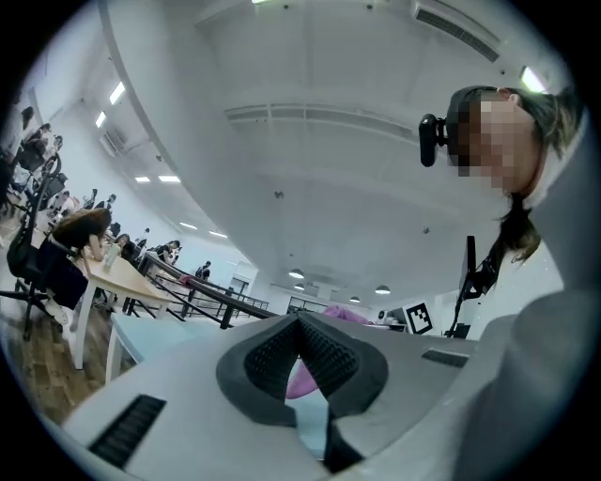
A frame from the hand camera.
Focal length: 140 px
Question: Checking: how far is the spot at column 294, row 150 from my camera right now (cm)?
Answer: 249.6 centimetres

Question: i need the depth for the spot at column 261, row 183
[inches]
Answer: 135.0 inches

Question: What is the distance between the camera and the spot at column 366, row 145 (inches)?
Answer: 80.4 inches

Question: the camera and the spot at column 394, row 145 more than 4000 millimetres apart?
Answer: no

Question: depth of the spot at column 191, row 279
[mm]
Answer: 1241 millimetres

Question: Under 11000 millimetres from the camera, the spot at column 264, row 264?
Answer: yes

